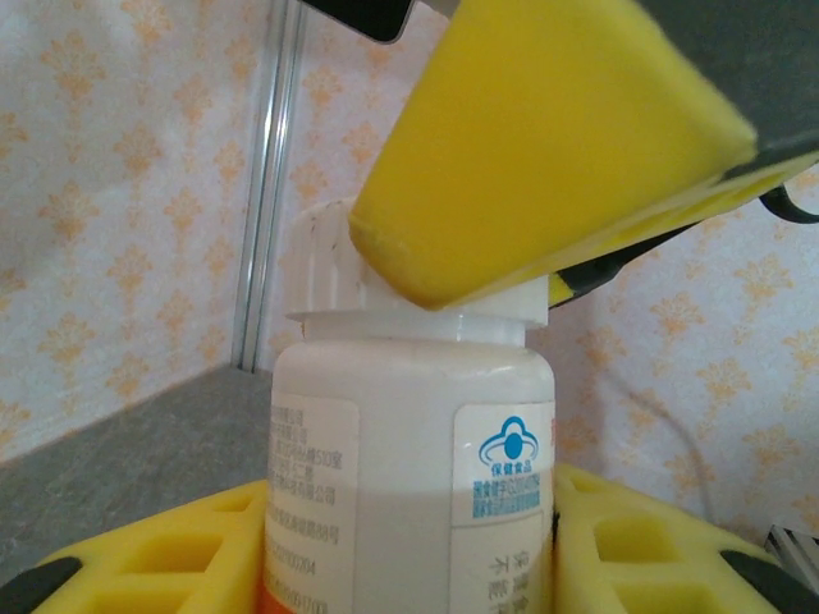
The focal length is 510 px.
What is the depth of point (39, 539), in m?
0.376
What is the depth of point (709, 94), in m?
0.044
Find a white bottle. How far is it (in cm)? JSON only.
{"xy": [411, 463], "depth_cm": 6.3}
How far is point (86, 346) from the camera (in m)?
0.505
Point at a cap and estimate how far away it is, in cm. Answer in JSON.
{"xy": [328, 278], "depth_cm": 6.9}
